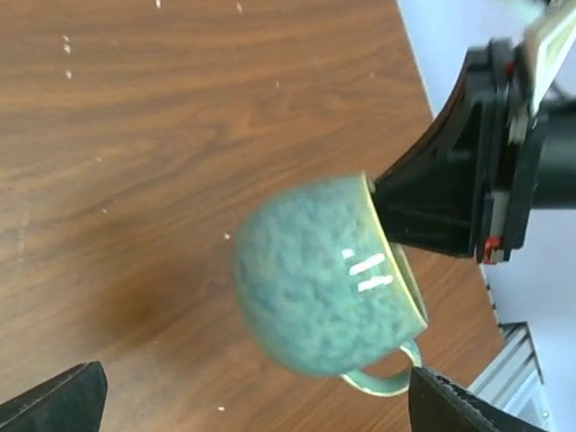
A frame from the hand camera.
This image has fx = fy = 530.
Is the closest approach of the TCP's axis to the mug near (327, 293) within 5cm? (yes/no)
No

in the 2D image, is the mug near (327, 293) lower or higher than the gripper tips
Higher

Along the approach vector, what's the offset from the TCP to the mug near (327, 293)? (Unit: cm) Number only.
8.5

